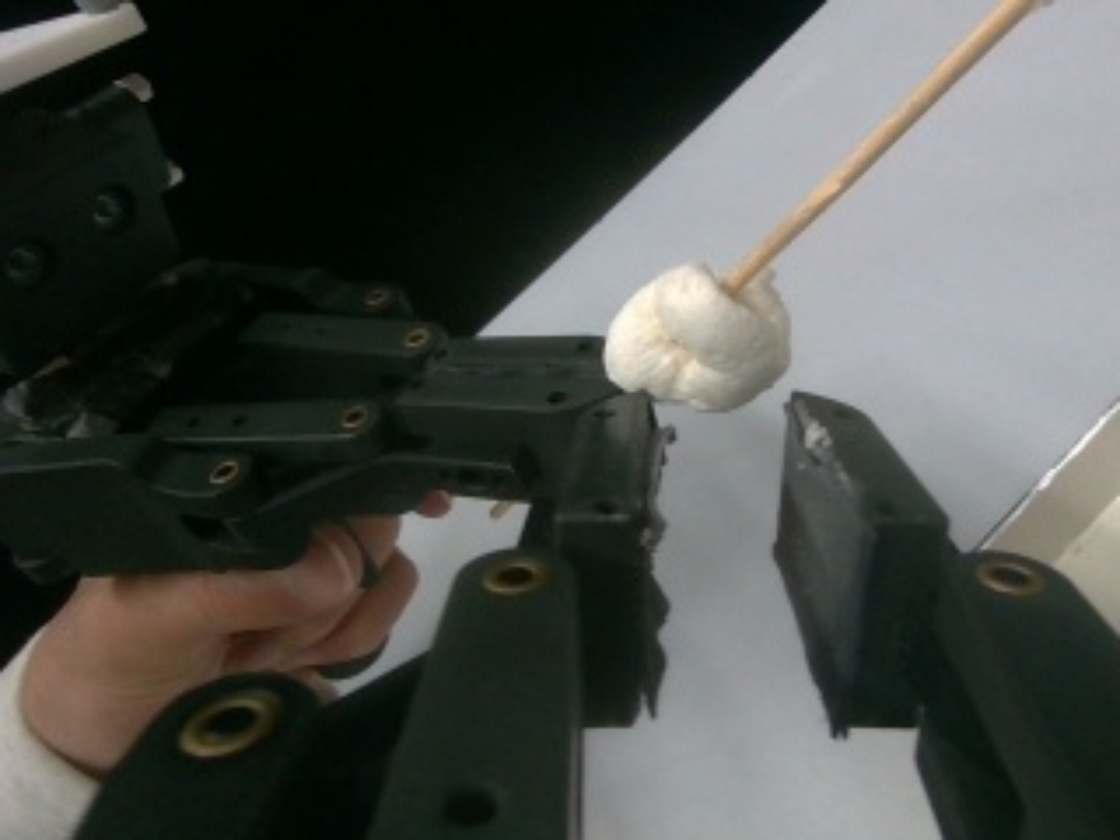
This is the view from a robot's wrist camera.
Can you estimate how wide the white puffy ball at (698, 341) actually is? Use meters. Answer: I'd put it at 0.030m.
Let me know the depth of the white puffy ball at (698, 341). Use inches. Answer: Somewhere near 4.5in.
